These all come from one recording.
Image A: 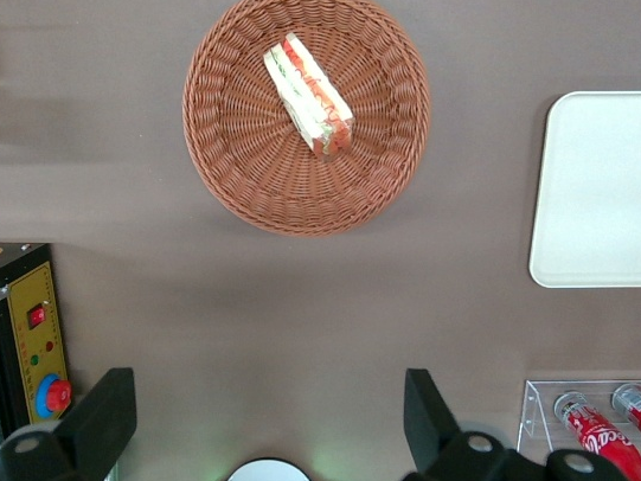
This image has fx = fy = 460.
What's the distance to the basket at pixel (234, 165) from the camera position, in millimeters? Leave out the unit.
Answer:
591
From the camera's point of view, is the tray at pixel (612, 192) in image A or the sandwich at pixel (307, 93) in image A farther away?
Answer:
tray
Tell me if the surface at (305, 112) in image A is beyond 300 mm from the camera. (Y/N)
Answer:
Y
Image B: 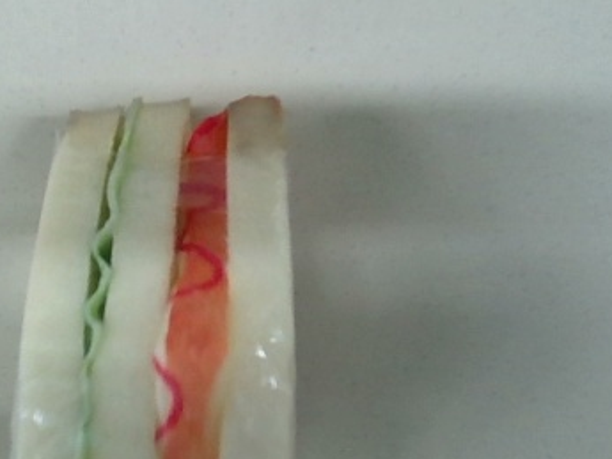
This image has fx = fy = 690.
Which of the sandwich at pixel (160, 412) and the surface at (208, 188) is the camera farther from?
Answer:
surface at (208, 188)
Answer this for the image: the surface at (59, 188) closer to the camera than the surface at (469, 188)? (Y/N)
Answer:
Y
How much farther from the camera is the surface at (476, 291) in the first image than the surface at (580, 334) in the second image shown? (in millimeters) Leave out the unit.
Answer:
467
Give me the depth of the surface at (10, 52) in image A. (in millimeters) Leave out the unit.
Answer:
560
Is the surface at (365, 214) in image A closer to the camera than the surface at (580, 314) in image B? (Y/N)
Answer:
N
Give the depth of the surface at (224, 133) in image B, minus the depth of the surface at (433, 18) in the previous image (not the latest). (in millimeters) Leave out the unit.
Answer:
-416
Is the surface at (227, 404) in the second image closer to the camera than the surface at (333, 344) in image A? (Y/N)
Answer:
Y
